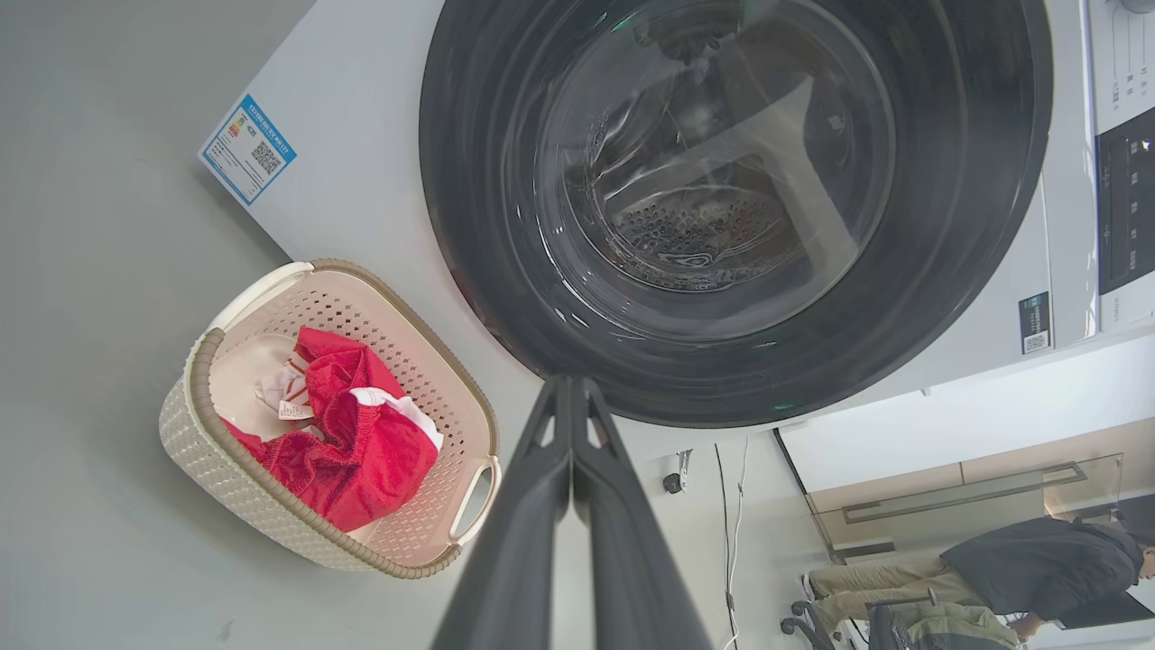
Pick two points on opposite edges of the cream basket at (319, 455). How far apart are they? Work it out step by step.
Actual span ≈ 22.5 cm
Edge pixels: (257, 528), (429, 330)
Apparent span = sqrt((429 - 257)^2 + (528 - 330)^2) = 262 px
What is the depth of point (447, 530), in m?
0.419
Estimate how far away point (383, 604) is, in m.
0.463
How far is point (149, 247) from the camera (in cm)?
39.9
